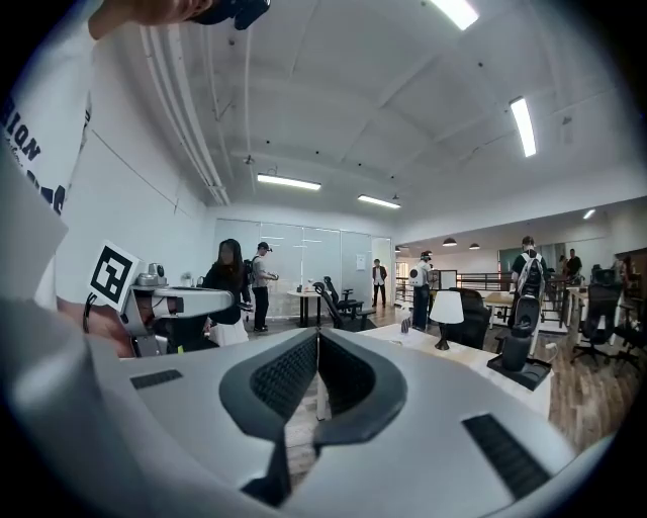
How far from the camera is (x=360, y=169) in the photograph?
351.1 centimetres

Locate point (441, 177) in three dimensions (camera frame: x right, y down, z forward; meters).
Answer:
(3.341, -2.162, 3.311)

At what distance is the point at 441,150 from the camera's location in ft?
7.941

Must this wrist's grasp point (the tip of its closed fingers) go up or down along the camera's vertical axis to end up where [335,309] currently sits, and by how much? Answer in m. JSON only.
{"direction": "down", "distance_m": 0.638}

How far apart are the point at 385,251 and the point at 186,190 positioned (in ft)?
18.396

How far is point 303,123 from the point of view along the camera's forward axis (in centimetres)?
228.0

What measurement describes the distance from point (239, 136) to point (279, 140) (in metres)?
0.823

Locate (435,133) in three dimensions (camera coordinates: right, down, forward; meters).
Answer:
(2.225, -2.380, 2.065)

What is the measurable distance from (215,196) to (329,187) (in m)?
2.963

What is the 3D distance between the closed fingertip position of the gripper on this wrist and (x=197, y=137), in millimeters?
2401

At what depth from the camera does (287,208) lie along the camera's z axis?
388.0 cm

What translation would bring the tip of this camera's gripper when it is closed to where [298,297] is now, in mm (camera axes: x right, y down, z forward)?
(-551, 1034, 3728)

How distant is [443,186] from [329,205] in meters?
3.273

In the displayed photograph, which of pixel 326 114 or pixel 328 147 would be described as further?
pixel 328 147

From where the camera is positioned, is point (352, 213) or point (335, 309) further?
point (352, 213)

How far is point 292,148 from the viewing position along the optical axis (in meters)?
2.884

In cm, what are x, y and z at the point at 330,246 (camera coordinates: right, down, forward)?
(26.8, -26.1, 422.5)

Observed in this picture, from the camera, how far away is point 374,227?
15.770 feet

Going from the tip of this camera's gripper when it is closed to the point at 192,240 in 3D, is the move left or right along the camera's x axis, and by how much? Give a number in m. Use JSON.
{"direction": "left", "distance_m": 2.625}

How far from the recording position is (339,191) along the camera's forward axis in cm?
441.0

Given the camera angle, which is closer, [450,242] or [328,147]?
[328,147]

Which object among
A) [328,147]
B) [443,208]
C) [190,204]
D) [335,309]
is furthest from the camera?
[443,208]

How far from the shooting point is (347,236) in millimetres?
4439

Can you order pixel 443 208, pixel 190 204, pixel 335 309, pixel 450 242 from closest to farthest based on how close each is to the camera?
pixel 335 309 → pixel 190 204 → pixel 443 208 → pixel 450 242

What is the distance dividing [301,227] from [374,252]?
2.499 m

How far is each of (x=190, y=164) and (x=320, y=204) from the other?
10.666 ft

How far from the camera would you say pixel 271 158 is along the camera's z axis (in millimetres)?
2869
